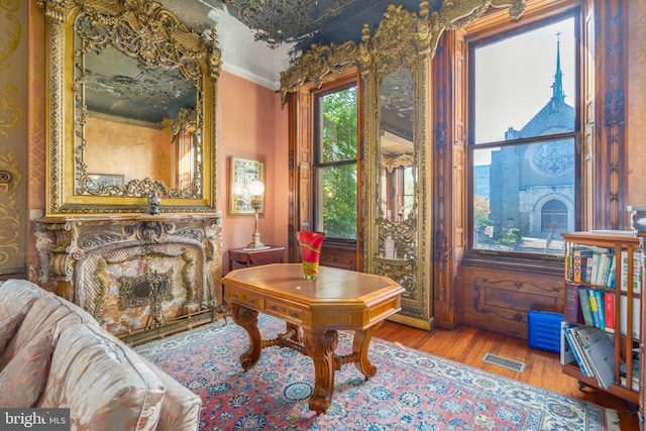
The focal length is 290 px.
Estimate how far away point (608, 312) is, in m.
1.880
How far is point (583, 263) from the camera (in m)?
2.027
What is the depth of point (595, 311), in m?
1.951
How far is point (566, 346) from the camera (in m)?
2.039
